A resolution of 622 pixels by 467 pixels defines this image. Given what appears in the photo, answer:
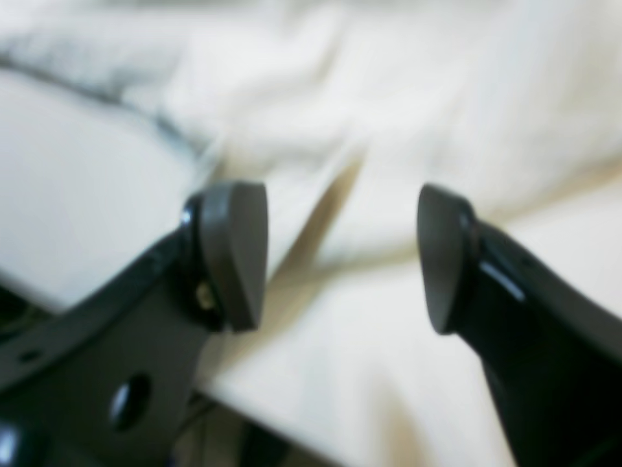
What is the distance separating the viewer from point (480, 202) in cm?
19.3

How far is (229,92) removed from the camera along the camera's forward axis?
0.788 ft

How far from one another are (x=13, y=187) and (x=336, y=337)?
0.26m

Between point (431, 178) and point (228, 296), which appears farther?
point (431, 178)

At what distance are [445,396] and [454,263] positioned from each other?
13.7cm

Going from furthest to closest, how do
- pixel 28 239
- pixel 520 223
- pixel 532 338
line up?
pixel 28 239 > pixel 520 223 > pixel 532 338

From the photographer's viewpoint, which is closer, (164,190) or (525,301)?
(525,301)

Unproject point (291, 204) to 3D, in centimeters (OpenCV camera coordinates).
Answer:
(-1.1, -1.8, 22.0)

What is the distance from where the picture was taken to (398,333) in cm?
19.5

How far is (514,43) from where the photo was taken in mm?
197

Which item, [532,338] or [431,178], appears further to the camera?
[431,178]

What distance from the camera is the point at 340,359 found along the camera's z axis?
20.1 cm

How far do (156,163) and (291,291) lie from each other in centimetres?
12.7

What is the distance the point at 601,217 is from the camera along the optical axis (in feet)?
0.58

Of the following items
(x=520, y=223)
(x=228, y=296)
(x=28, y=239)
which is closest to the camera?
(x=228, y=296)

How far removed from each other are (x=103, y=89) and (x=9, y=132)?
82mm

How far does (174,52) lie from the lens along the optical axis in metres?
0.25

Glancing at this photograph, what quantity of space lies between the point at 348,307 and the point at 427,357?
0.05 metres

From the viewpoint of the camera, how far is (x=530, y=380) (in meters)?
0.06

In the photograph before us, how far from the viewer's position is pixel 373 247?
205mm

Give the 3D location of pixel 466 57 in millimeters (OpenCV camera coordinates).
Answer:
(93, -105, 204)

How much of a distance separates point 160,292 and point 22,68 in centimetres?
30.8

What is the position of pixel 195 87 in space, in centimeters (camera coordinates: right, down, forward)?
(-7.7, -9.8, 24.7)
